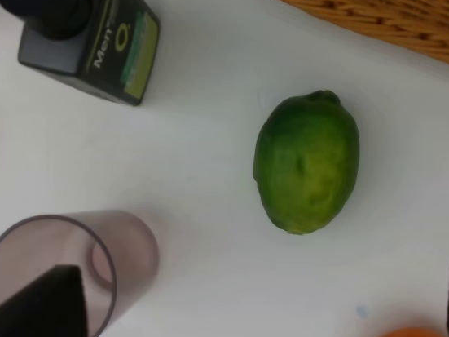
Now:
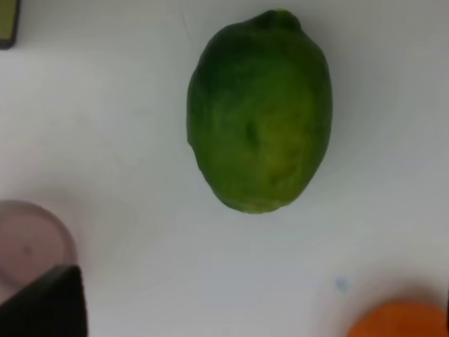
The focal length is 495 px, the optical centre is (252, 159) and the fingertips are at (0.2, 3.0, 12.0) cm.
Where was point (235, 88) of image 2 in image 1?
[291, 133]
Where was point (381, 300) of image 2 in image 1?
[394, 329]
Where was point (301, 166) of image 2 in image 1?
[333, 193]
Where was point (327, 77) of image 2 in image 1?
[356, 136]
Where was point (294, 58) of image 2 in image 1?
[333, 117]
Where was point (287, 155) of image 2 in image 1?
[323, 183]
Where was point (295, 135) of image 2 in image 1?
[330, 169]
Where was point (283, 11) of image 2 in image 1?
[328, 91]
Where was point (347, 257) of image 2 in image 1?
[368, 287]
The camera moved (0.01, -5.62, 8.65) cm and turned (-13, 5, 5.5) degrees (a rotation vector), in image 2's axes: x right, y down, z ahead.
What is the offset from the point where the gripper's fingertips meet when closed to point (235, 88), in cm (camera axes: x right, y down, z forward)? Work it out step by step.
Match in image 1: (291, 133)
Lens distortion: small
Corrected for the turn = (291, 133) rotated by (13, -5, -5.5) degrees = (240, 16)
Shift in y = 16 - 88 = -72 px
Pixels from centre = 16 - 159 = -143 px
Depth = (focal length * move down - pixels from centre * move ahead) / shift = (495 * (-5.62) - (-143) * 8.65) / (-72) = (-2781.9 - (-1236.95)) / (-72) = -1544.95 / (-72) = 21.5 cm
Right of the camera = (x - centre x) * depth / focal length = (235 - 252) * 21.5 / 495 = -0.7 cm
Down from the camera = (y - centre y) * depth / focal length = (88 - 159) * 21.5 / 495 = -3.1 cm
Offset = (right, down, depth) - fingertips = (-0.7, -3.1, 21.5) - (0.2, 3.0, 12.0) = (-0.9, -6.1, 9.5) cm
Between the fingers? no
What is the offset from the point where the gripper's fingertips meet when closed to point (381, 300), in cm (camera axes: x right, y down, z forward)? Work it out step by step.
Match in image 1: (394, 329)
Lens distortion: small
Corrected for the turn = (394, 329) rotated by (13, -5, -5.5) degrees = (352, 197)
Shift in y = 197 - 300 = -103 px
Pixels from centre = 197 - 159 = 38 px
Depth = (focal length * move down - pixels from centre * move ahead) / shift = (495 * (-5.62) - 38 * 8.65) / (-103) = (-2781.9 - 328.7) / (-103) = -3110.6 / (-103) = 30.2 cm
Right of the camera = (x - centre x) * depth / focal length = (381 - 252) * 30.2 / 495 = 7.9 cm
Down from the camera = (y - centre y) * depth / focal length = (300 - 159) * 30.2 / 495 = 8.6 cm
Offset = (right, down, depth) - fingertips = (7.9, 8.6, 30.2) - (0.2, 3.0, 12.0) = (7.7, 5.6, 18.2) cm
Between the fingers? no
